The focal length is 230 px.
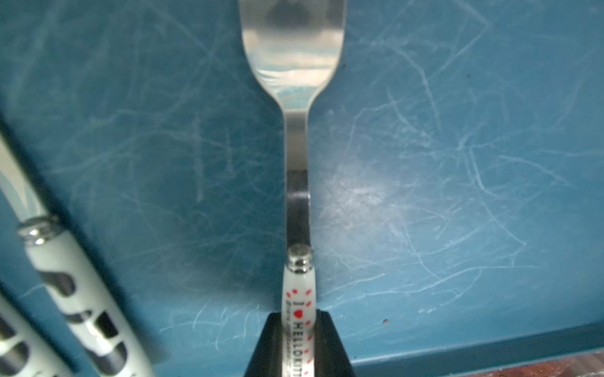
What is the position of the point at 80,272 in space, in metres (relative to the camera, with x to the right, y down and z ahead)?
(-0.069, 0.024, 0.071)

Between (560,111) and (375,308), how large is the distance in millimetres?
99

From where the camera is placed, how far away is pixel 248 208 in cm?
7.8

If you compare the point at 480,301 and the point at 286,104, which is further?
the point at 480,301

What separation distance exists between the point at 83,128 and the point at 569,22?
5.46 inches

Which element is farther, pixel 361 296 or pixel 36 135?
pixel 361 296

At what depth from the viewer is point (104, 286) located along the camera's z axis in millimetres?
80

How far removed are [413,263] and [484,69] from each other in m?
0.071

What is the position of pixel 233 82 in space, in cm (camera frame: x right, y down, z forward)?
(-1.8, -2.6, 6.2)

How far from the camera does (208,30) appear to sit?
56 mm

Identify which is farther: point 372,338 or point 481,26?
point 372,338

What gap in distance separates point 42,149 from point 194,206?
41mm

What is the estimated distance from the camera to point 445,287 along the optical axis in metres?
0.114

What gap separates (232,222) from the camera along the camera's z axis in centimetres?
8.0

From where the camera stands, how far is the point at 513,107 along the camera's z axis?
0.078 m

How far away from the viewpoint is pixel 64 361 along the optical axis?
0.098 meters

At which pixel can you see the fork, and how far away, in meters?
[292,52], 0.055 meters

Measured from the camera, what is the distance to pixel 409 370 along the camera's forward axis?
13.8 centimetres
